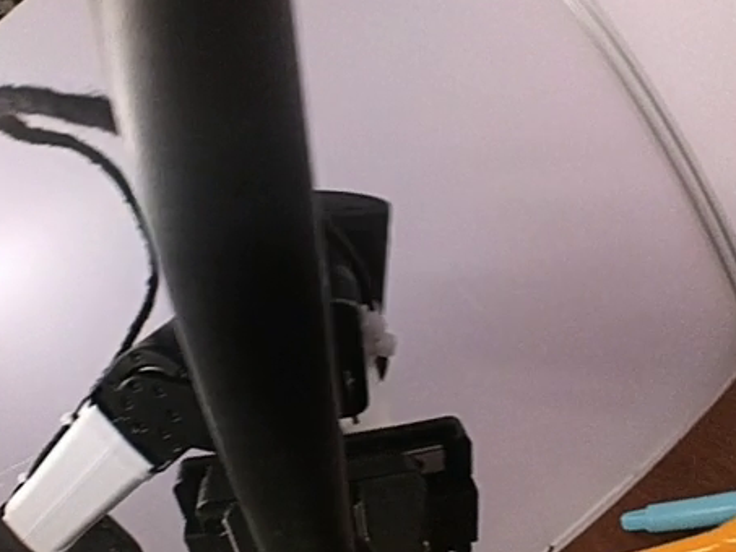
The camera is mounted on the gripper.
Q1. From the camera's point of view, is pixel (655, 73) or pixel (103, 387) farther away?
A1. pixel (655, 73)

Q2. How much distance lies between pixel (447, 124) and pixel (655, 73), point to point (centimetres)?
A2. around 29.4 centimetres

Q3. Pick the farther one: pixel (733, 166) or pixel (200, 478).
A3. pixel (733, 166)

Q4. What distance is pixel (450, 315) from the camera at (centimetres)?
A4. around 61.9 centimetres

Q5. Where along the depth axis is pixel (447, 124), counting from the camera (centimetres)?
A5. around 61.1 centimetres

